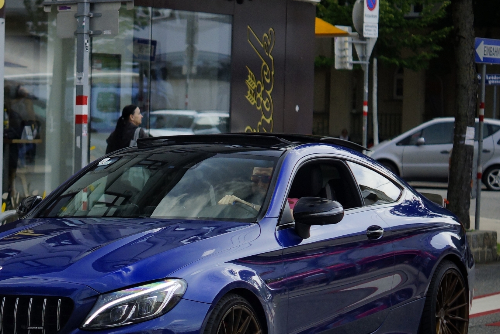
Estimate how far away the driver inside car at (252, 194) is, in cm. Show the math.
Edge pixels: (217, 203), (272, 167)
Real span: about 36.7 cm
Span in the image = sqrt((272 - 217)^2 + (203 - 167)^2) = 66 px
Focal length: about 1210 px
Distance = focal length * real span / span in the image = 1210 * 36.7 / 66 = 672.8 cm
